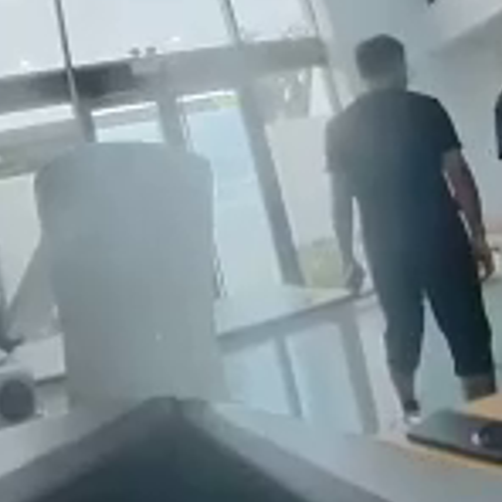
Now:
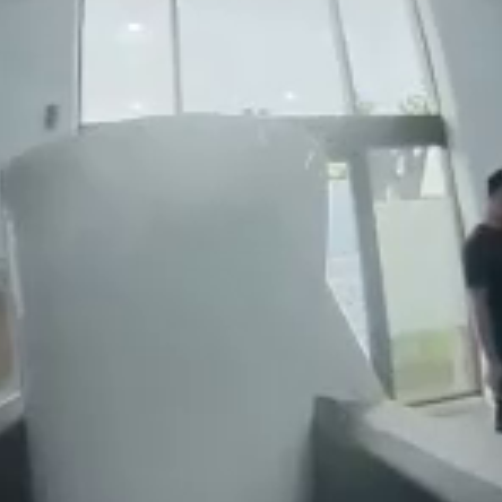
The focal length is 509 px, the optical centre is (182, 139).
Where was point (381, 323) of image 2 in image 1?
[284, 235]
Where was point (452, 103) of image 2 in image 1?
[329, 25]
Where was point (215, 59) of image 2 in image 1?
[97, 5]
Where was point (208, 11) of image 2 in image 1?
out of view
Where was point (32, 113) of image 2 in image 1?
out of view
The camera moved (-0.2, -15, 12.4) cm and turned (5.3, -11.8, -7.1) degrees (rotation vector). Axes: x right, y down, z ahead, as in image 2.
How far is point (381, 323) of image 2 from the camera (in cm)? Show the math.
Match in image 1: (284, 235)
Lens distortion: too large to triangulate
Depth by eye ≈ 532.0 cm
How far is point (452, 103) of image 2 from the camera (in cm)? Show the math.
Match in image 1: (329, 25)
Lens distortion: too large to triangulate
Depth by eye ≈ 576.2 cm
